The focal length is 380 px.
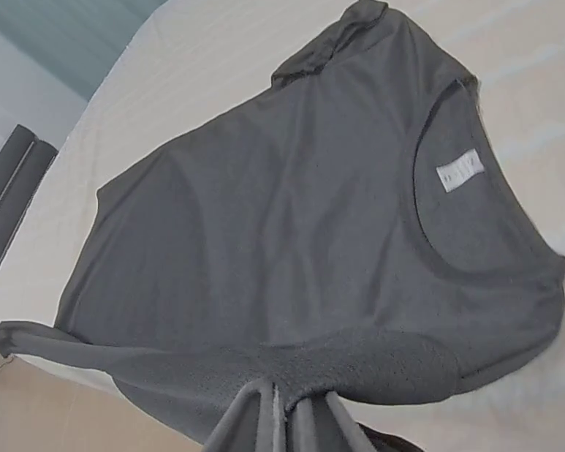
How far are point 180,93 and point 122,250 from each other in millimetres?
336

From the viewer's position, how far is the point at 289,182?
1.177 ft

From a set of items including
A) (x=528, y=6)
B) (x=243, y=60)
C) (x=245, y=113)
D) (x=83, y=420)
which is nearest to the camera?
(x=528, y=6)

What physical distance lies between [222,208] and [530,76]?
0.32m

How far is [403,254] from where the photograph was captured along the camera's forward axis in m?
0.25

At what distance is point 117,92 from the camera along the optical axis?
1.04 metres

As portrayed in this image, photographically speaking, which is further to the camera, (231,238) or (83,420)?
(83,420)

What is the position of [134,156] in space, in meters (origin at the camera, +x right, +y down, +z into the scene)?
(-0.270, -0.122, 0.655)

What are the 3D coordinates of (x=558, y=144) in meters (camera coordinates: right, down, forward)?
(0.185, -0.050, 0.215)

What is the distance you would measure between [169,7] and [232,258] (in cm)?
136.3

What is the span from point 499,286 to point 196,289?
0.27m

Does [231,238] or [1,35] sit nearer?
[231,238]

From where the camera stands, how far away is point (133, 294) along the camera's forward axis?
0.43 m

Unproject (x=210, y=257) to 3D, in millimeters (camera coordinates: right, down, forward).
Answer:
(-72, 32, 378)

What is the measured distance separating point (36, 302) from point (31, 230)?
1.086 feet

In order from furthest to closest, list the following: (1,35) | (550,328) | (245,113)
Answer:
(1,35), (245,113), (550,328)

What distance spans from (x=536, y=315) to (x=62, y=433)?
1535 millimetres

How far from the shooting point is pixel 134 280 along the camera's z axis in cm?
44.4

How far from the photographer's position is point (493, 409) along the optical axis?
0.18 metres

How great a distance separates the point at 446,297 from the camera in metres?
0.22

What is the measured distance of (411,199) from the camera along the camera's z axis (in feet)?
0.88

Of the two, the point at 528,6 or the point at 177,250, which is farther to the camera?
the point at 177,250

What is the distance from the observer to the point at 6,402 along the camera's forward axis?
61.85 inches
